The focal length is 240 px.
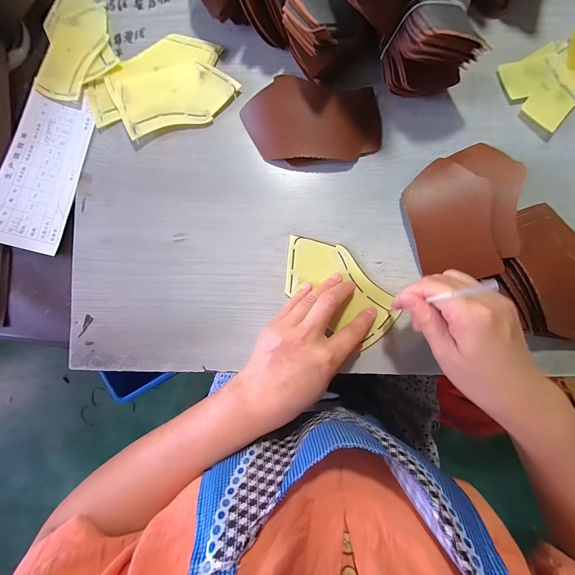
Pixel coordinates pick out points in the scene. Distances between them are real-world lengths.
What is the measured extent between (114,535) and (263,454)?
0.146 metres

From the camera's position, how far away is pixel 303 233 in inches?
11.12

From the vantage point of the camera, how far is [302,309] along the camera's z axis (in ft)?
0.782

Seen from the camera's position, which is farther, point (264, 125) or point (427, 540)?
point (264, 125)

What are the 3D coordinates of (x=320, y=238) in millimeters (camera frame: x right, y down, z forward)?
(39, -57, 281)

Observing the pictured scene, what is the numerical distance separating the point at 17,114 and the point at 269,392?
44.2cm

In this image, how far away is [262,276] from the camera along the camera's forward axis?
0.280m

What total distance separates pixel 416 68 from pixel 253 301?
302mm

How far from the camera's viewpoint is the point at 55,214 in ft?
0.942

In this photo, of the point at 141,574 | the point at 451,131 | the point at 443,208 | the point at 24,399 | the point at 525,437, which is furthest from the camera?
the point at 24,399

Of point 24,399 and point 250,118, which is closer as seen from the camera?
point 250,118

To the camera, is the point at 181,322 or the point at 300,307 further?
the point at 181,322

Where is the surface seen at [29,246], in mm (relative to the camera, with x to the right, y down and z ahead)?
(-297, -47, 280)

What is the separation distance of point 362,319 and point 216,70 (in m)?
0.339

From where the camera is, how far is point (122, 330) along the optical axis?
28.0 cm

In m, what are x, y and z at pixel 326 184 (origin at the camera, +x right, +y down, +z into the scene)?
(0.046, -0.122, 0.288)

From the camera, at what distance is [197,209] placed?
0.288 meters

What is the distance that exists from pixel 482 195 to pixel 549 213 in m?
0.093

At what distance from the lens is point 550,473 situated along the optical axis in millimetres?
196

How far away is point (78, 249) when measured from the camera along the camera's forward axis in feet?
0.931

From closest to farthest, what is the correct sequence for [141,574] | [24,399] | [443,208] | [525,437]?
[141,574]
[525,437]
[443,208]
[24,399]

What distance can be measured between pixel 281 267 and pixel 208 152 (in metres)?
0.164

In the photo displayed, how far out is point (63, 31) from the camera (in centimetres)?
30.6
